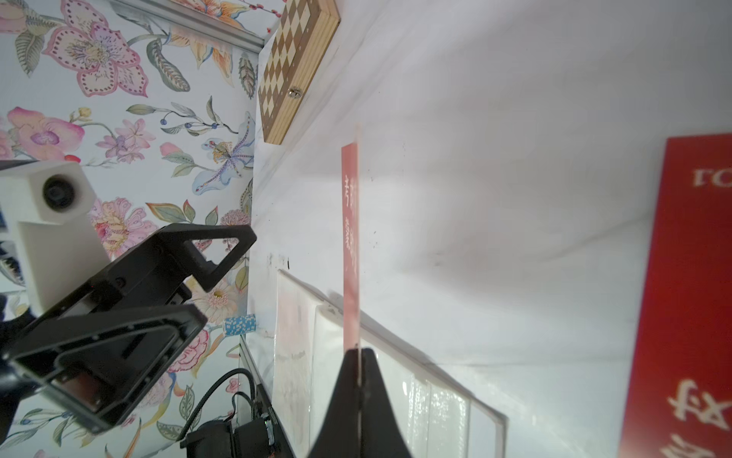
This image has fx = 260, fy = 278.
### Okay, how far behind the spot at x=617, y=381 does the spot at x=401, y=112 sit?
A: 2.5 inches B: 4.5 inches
B: 4.5 inches

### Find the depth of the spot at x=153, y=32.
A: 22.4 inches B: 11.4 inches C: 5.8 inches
A: 22.4 inches

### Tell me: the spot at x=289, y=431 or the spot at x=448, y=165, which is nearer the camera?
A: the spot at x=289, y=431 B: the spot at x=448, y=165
B: the spot at x=448, y=165

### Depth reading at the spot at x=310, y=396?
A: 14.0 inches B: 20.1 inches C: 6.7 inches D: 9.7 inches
A: 14.0 inches

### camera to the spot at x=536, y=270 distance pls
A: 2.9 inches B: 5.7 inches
B: 5.7 inches

